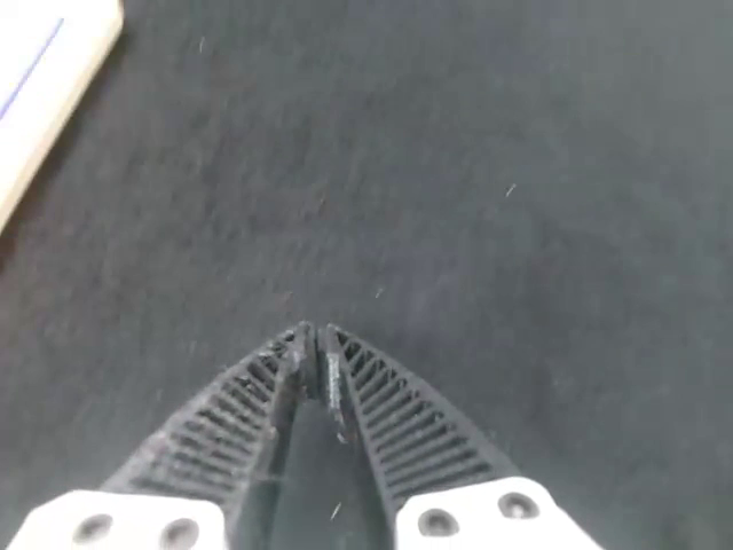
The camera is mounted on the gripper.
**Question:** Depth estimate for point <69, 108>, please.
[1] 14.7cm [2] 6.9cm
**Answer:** 1

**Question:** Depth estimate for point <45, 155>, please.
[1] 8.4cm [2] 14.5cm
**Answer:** 2

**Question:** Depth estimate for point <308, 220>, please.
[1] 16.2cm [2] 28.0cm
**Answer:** 1

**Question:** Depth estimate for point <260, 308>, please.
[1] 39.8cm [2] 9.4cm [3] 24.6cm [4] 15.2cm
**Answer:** 4

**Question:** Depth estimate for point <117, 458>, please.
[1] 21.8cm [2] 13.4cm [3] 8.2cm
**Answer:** 2

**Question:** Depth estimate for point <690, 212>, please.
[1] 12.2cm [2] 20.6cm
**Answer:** 2

